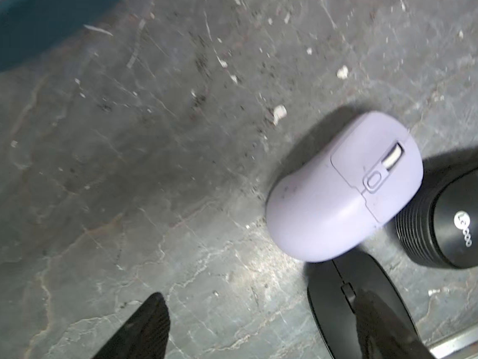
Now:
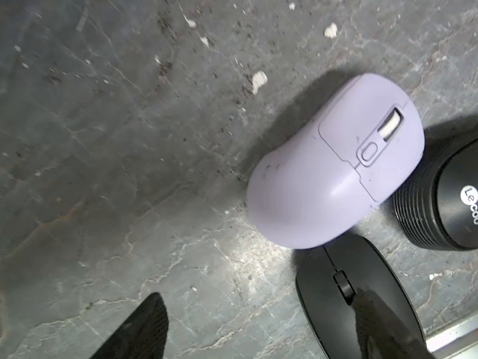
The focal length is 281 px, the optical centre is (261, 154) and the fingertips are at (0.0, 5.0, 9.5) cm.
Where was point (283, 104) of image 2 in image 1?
[300, 134]
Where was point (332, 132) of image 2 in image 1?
[342, 162]
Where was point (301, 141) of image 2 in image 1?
[315, 168]
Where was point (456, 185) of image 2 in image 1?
[450, 211]
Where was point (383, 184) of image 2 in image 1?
[386, 208]
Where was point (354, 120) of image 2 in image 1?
[361, 152]
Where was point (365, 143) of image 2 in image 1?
[371, 172]
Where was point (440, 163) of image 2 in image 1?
[437, 190]
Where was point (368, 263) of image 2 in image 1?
[372, 277]
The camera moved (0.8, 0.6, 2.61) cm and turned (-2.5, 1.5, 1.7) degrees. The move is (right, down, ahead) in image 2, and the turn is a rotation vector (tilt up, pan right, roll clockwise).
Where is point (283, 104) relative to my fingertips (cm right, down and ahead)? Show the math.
In image 1: (300, 134)
Lens distortion: small, but non-square pixels can throw off triangulation
Estimated depth ≈ 17.2 cm
Right of the camera ≈ 1.4 cm
Down from the camera ≈ -2.8 cm
Offset = (right, down, depth) - fingertips = (1.4, -2.8, 17.2) - (0.0, 5.0, 9.5) = (1.4, -7.8, 7.7) cm
Is that point where the fingertips would close? no
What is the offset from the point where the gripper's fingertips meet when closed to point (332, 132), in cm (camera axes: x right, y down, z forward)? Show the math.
In image 1: (342, 162)
Lens distortion: small, but non-square pixels can throw off triangulation
Estimated depth ≈ 14.0 cm
Right of the camera = (x - centre x) × depth / focal length = (332 - 261) × 14.0 / 281 = 3.5 cm
Down from the camera = (y - centre y) × depth / focal length = (132 - 154) × 14.0 / 281 = -1.1 cm
Offset = (right, down, depth) - fingertips = (3.5, -1.1, 14.0) - (0.0, 5.0, 9.5) = (3.5, -6.1, 4.5) cm
Is that point where the fingertips would close? no
